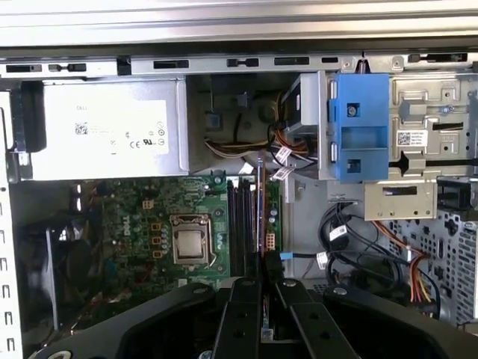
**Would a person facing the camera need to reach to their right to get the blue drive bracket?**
no

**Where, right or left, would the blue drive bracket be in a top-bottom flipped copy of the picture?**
right

